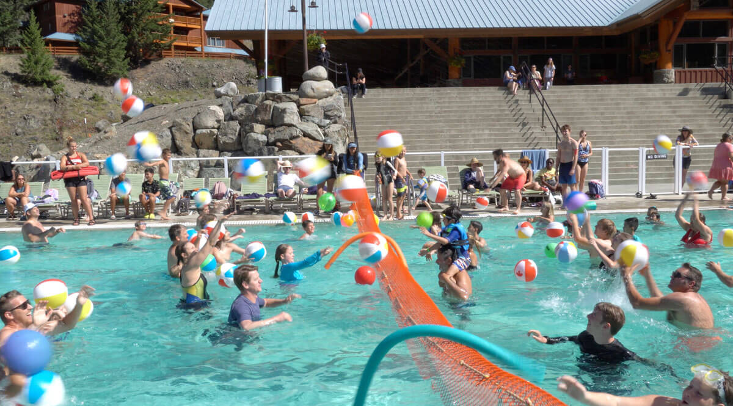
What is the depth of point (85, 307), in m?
5.664
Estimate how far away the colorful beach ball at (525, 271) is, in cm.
780.5
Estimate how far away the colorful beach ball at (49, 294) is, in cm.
548.0
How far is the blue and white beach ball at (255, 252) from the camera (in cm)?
825.8
